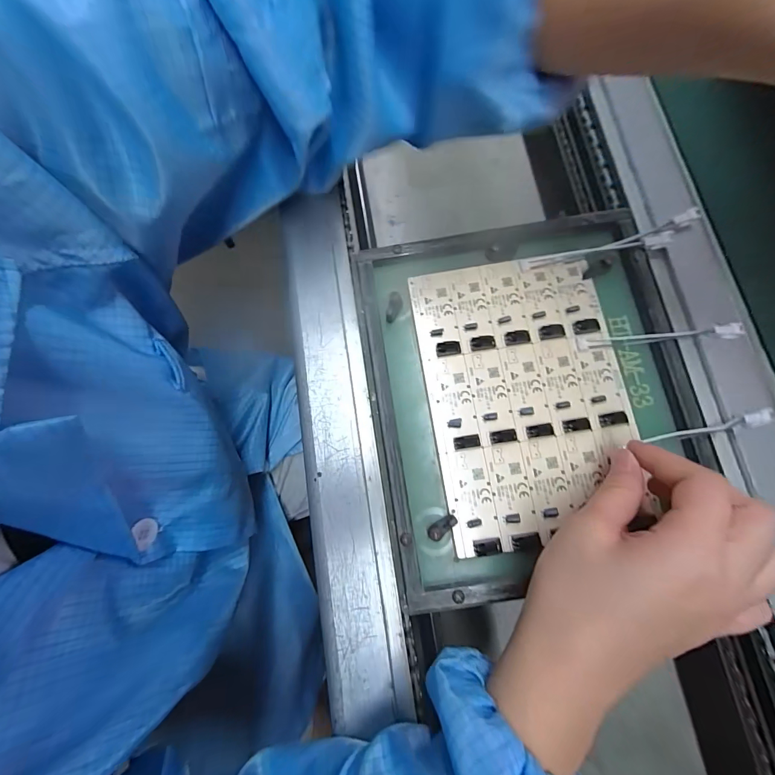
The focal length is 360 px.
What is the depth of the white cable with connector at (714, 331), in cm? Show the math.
Opposite edges: (579, 348), (745, 330)
Real size ≈ 11.2 cm
Apparent size = sqrt((745 - 579)^2 + (348 - 330)^2) = 167 px
Distance from the camera = focal length * real size / apparent size = 360 * 11.2 / 167 = 24.1 cm
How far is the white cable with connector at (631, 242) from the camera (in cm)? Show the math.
Opposite edges: (525, 269), (701, 214)
Real size ≈ 13.1 cm
Apparent size = sqrt((701 - 525)^2 + (269 - 214)^2) = 184 px
Distance from the camera = focal length * real size / apparent size = 360 * 13.1 / 184 = 25.6 cm
